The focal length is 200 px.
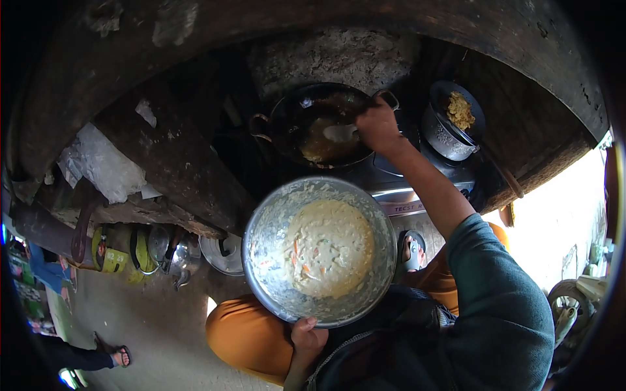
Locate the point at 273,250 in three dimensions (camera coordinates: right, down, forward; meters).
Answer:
(-0.068, 0.100, 0.342)

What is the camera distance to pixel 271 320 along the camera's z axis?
27.1 cm

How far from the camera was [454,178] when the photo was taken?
0.50m

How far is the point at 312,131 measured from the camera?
532mm

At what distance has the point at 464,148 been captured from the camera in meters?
0.42

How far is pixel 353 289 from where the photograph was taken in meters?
0.32

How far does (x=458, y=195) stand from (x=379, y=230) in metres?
0.15

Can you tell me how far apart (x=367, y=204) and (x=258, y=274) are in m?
0.21

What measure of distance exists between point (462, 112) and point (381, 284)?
50.8cm

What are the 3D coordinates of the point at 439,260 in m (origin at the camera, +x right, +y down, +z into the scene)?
(0.255, 0.134, 0.329)

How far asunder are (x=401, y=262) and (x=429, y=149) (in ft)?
1.22

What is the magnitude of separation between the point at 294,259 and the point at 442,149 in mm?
489

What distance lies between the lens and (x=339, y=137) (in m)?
0.48

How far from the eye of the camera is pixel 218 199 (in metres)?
0.26

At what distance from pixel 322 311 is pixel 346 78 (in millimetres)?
701

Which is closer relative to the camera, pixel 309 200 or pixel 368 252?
pixel 368 252

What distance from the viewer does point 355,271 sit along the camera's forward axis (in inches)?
12.98

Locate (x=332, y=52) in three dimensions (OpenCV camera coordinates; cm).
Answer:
(6.9, -47.3, 55.1)

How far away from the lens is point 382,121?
300 millimetres
